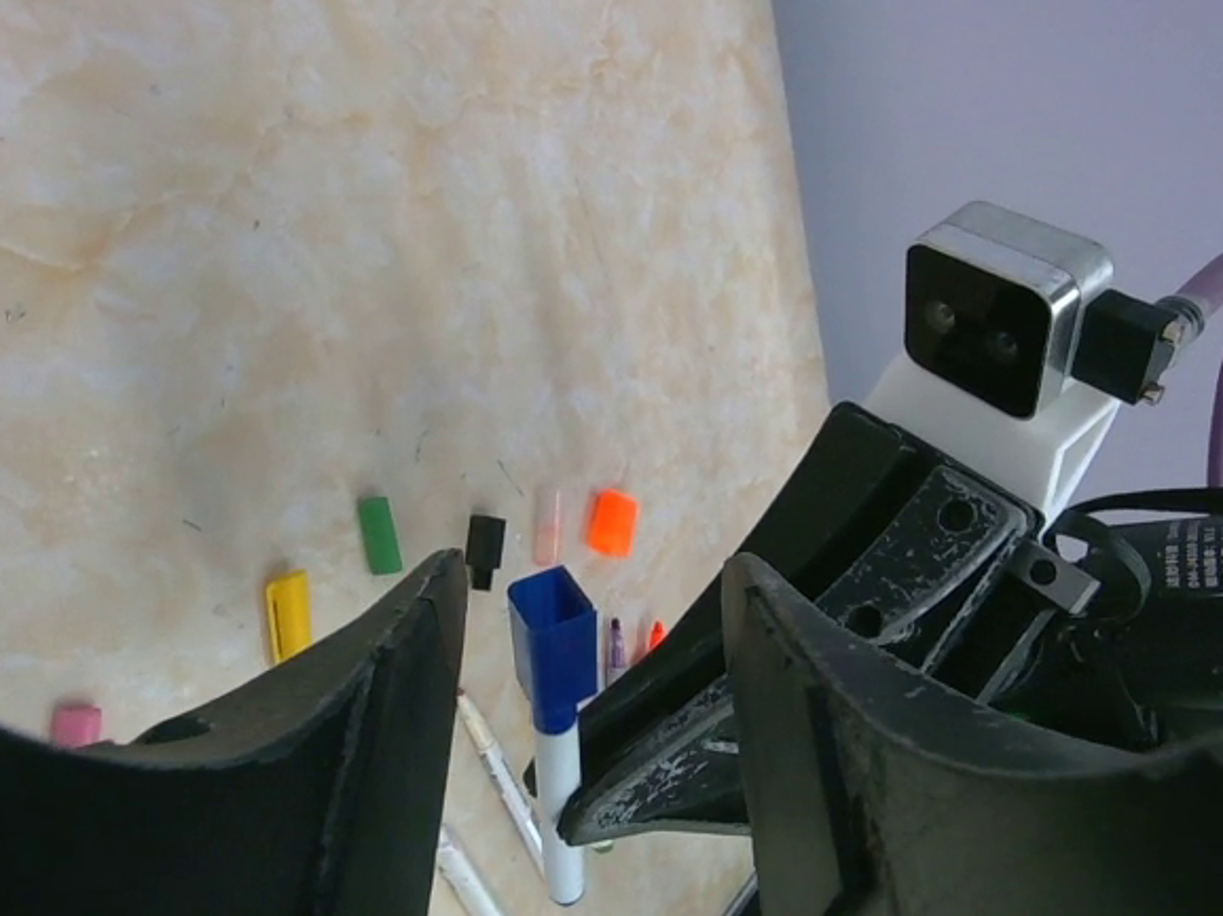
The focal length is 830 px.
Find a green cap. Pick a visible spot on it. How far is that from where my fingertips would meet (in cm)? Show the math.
Where the fingertips would meet: at (598, 575), depth ≈ 14.9 cm
Green cap: at (373, 510), depth ≈ 33.2 cm
Forward = object depth - fingertip depth = 33.2 - 14.9 = 18.3 cm
Right of the fingertips ≈ -8.9 cm
Down from the fingertips ≈ -0.2 cm
Distance = sqrt(forward^2 + right^2 + down^2) = sqrt(18.3^2 + (-8.9)^2 + (-0.2)^2) = 20.4 cm
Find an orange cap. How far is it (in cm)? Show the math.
Location: (616, 508)
Edges: (606, 555), (621, 491)
Span in the image = sqrt((621 - 606)^2 + (555 - 491)^2) = 66 px
Real span ≈ 3.5 cm
Depth = focal length * real span / span in the image = 830 * 3.5 / 66 = 44.0 cm
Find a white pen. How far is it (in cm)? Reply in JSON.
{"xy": [494, 762], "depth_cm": 37.7}
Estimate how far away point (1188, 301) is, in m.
0.19
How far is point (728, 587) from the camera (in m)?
0.14
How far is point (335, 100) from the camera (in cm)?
32.7
